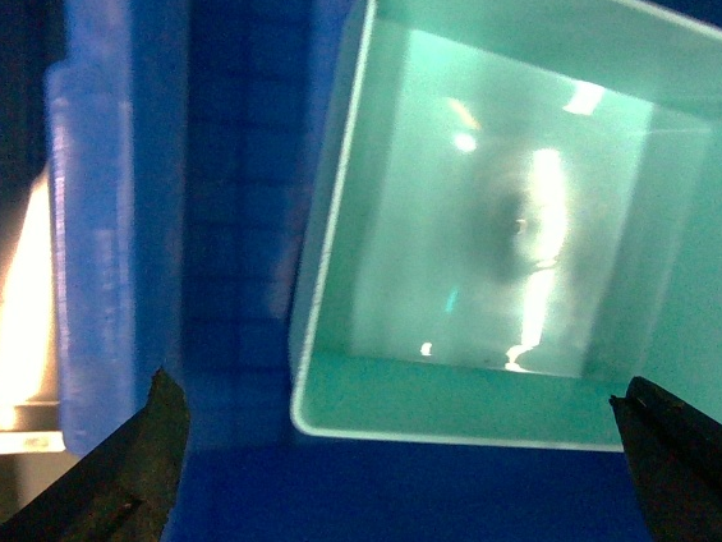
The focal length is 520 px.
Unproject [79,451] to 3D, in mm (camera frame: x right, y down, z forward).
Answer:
(-84, 54, 153)

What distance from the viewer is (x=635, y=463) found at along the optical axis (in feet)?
0.308

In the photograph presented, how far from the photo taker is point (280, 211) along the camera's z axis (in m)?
0.332

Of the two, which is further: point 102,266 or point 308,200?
point 308,200

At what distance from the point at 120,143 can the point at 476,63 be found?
272 millimetres

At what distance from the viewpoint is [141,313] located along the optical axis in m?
0.165

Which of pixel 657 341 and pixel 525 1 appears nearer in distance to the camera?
pixel 525 1

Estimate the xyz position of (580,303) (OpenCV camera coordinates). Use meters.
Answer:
(0.174, 0.026, 0.409)

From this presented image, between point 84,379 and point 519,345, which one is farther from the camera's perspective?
point 519,345

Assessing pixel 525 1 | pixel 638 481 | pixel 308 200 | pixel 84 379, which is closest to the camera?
pixel 638 481

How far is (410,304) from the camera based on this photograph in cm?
37.3

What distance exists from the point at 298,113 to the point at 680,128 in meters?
0.291

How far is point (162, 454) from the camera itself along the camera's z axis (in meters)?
0.084

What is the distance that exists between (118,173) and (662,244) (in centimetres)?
39.7

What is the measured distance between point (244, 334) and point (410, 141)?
17.0 cm

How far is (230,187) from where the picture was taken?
33.2 centimetres

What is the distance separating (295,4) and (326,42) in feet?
0.092

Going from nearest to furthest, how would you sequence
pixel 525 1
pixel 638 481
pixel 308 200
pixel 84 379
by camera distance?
pixel 638 481
pixel 84 379
pixel 525 1
pixel 308 200

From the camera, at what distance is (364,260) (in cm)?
36.0

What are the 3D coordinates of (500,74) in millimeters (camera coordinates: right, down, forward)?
(95, -135, 360)

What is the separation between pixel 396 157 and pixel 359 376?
0.150 meters

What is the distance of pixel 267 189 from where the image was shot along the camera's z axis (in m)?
0.328

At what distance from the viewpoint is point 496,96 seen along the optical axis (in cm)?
36.3
